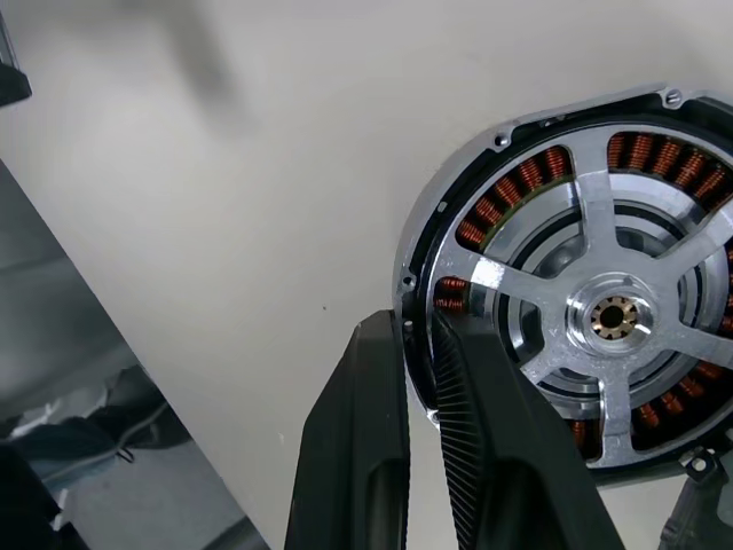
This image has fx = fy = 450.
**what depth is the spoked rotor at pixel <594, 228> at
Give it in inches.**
3.3 in

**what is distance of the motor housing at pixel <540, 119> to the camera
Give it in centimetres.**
8.9 cm

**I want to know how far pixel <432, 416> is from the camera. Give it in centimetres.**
10.2 cm

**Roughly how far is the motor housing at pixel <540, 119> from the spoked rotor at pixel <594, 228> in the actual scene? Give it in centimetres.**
2.4 cm

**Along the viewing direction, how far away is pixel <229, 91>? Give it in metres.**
0.169 m

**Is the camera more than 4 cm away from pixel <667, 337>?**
yes

